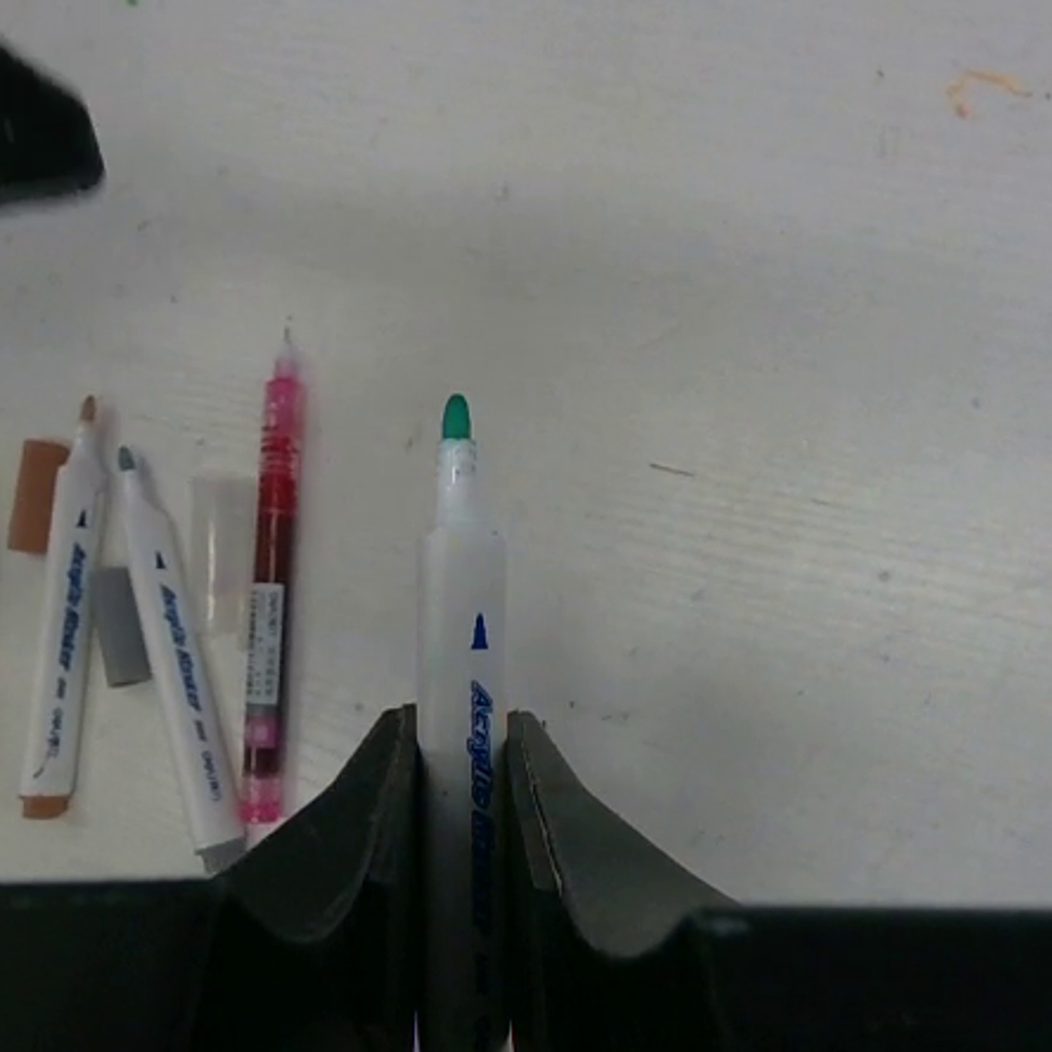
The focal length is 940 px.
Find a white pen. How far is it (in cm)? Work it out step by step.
Location: (48, 783)
Edges: (44, 817), (92, 398)
Size in pixels = √((92 - 44)² + (817 - 398)²) = 422 px
Actual size ≈ 11.2 cm
Distance = focal length · actual size / size in pixels = 940 · 11.2 / 422 = 24.9 cm
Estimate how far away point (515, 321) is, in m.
0.228
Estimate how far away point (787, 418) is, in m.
0.211
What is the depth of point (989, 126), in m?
0.205
